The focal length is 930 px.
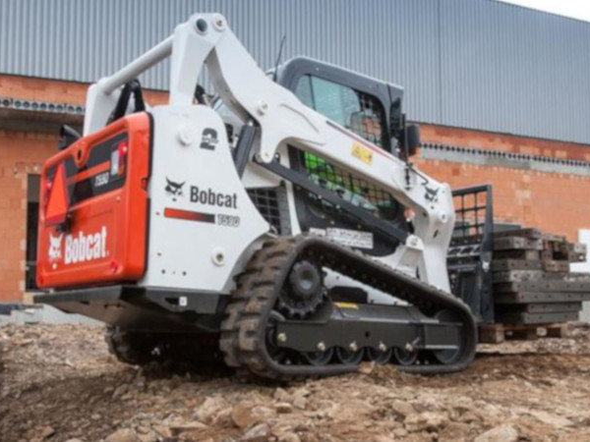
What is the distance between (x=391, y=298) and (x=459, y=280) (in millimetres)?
1381

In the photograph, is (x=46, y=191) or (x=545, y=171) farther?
(x=545, y=171)

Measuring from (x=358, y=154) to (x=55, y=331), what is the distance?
8.57 meters

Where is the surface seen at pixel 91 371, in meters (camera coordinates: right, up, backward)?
(-2.18, -1.62, -9.91)

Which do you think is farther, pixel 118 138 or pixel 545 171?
pixel 545 171

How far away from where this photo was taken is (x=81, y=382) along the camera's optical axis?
28.0 ft

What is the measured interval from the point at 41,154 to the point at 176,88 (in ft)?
38.0

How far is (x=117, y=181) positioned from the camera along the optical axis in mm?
6722

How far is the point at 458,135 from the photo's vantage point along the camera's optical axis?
22.0 metres

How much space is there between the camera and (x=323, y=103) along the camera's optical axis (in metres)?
8.34

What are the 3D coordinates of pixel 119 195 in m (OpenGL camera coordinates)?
(-1.25, 0.18, -6.57)

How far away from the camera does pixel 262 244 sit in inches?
283

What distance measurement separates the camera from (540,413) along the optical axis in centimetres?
611

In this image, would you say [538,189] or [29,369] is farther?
[538,189]

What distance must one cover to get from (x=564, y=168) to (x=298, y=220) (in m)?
17.7

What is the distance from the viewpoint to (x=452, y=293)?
9488 millimetres

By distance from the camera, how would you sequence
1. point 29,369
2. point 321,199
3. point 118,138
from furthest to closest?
1. point 29,369
2. point 321,199
3. point 118,138

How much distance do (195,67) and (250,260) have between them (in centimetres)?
153

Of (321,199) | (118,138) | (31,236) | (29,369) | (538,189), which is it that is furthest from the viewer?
(538,189)

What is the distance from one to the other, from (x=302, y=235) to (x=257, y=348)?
3.57 feet

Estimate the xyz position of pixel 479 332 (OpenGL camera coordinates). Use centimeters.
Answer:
(182, -110, -929)

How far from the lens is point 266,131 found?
7450 mm

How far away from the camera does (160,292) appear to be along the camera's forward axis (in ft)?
21.4
